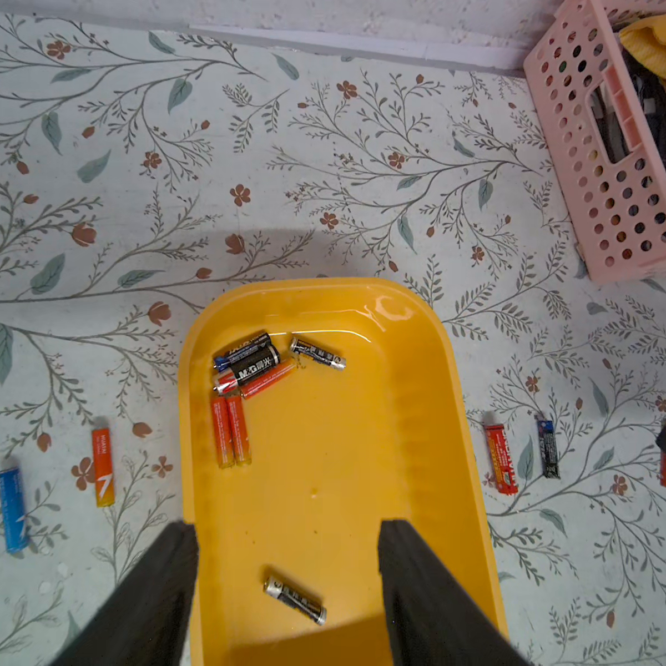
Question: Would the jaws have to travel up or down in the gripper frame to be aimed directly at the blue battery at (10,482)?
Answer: down

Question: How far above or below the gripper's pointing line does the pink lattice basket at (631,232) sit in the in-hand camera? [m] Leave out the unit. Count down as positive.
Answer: -0.015

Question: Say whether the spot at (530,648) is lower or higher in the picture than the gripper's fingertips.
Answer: lower

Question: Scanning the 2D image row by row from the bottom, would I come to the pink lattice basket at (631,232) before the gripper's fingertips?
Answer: no

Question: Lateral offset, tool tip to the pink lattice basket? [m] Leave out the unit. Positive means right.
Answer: +0.282

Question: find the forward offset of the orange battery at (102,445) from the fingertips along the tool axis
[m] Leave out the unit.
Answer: 0.112

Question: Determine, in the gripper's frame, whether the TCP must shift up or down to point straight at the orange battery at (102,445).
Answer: down

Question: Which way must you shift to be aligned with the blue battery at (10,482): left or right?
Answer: left

